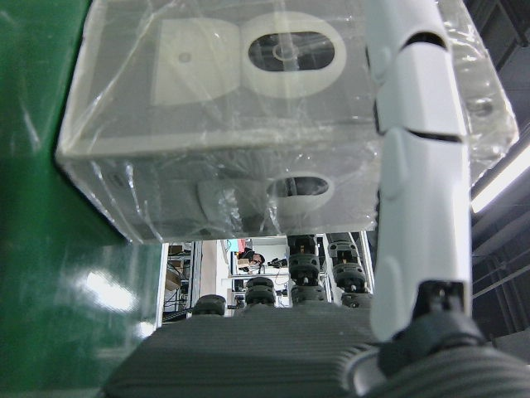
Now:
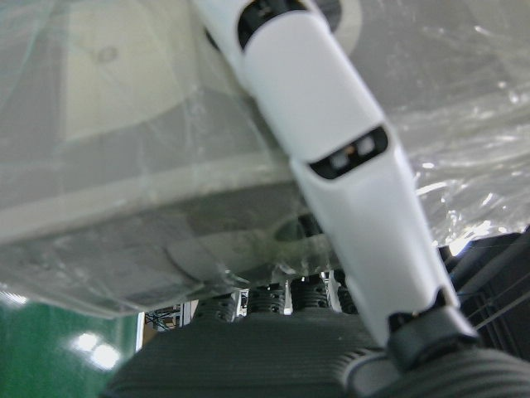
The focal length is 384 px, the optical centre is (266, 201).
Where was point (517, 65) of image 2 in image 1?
out of view
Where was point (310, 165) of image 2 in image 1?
moved
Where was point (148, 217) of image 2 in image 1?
moved
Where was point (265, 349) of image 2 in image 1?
moved
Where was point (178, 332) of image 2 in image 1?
on the gripper
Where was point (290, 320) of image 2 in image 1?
on the gripper
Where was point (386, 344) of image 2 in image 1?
on the gripper
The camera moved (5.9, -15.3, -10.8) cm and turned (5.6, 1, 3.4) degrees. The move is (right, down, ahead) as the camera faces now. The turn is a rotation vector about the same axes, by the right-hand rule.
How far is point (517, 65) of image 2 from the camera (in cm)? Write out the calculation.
Same point in image 1: out of view, so can't triangulate
Depth by eye ≈ 9.2 cm
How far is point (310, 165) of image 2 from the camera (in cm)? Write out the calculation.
Same point in image 1: it moved, so can't triangulate
Depth by eye ≈ 7.8 cm
